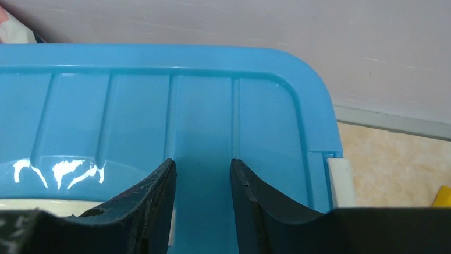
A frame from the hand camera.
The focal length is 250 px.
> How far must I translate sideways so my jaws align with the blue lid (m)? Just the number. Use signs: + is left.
0.081
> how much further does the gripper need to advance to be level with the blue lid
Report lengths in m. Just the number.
0.036
